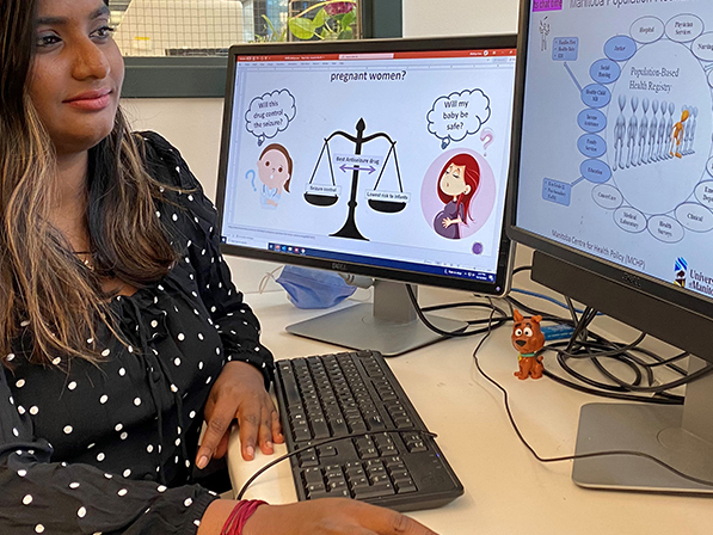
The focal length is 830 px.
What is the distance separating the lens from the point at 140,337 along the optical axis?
105 centimetres

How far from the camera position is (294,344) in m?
1.33

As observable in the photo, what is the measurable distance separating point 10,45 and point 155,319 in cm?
37

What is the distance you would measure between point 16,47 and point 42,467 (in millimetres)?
479

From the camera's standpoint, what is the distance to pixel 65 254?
1.03 metres

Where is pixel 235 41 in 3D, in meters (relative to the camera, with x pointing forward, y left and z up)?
(1.76, 0.25, 0.47)

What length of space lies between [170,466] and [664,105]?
0.73m

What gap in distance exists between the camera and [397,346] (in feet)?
4.14

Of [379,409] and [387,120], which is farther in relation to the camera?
[387,120]

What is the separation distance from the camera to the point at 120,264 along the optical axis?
110 centimetres

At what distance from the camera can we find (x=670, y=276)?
2.60 ft

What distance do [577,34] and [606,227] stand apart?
0.23 metres

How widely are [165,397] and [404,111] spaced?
542 mm

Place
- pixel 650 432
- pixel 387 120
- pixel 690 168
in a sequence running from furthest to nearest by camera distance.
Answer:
pixel 387 120, pixel 650 432, pixel 690 168

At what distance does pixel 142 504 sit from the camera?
0.79 m

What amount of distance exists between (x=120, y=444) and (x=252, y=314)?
14.6 inches

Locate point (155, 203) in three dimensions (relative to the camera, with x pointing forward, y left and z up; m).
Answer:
(1.24, 0.29, 0.09)

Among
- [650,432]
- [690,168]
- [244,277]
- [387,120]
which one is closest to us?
[690,168]

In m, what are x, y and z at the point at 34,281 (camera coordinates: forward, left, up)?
(0.94, 0.36, -0.02)

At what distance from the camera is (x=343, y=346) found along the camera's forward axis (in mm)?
1286

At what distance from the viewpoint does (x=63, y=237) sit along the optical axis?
106cm

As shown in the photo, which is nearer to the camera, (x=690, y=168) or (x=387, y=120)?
(x=690, y=168)

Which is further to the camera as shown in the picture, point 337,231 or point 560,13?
point 337,231
